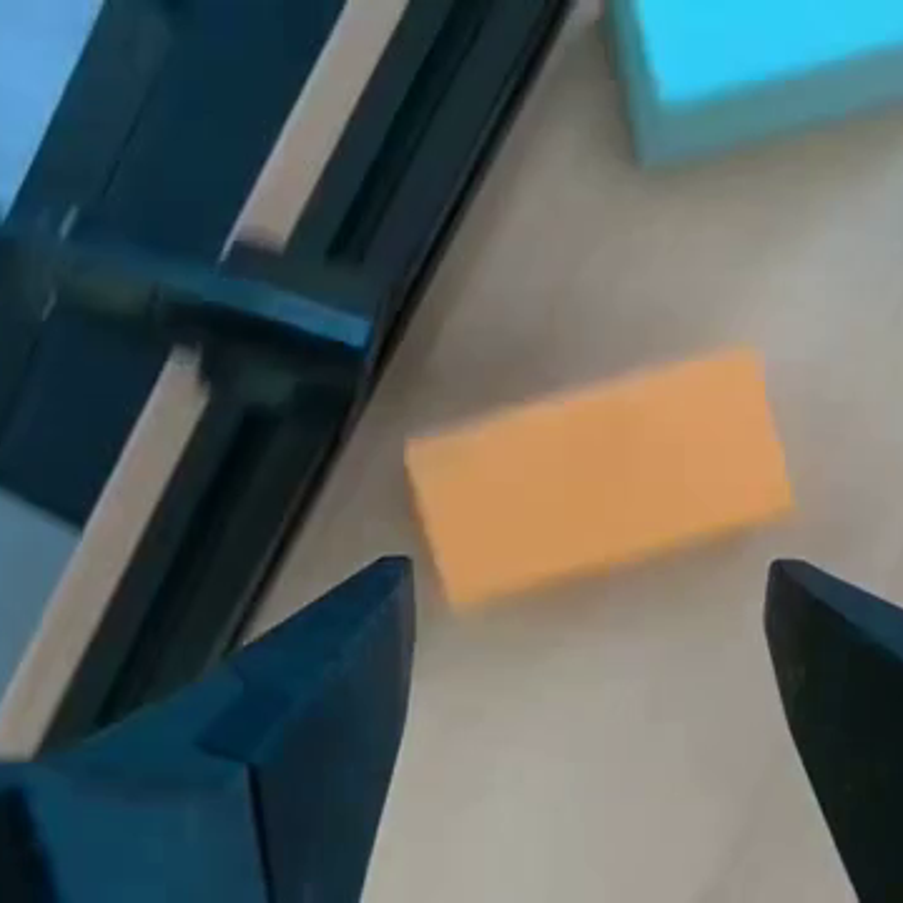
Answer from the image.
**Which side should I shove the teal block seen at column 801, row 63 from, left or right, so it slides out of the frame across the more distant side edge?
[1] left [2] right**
[2] right

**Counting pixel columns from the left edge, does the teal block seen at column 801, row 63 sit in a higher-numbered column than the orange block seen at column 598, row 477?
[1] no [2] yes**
[2] yes

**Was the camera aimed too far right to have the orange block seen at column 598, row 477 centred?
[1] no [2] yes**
[1] no

